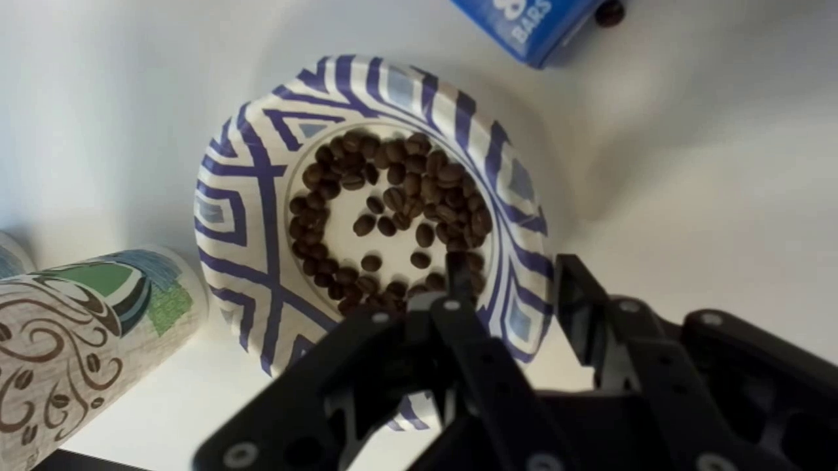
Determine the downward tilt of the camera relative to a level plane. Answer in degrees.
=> 62
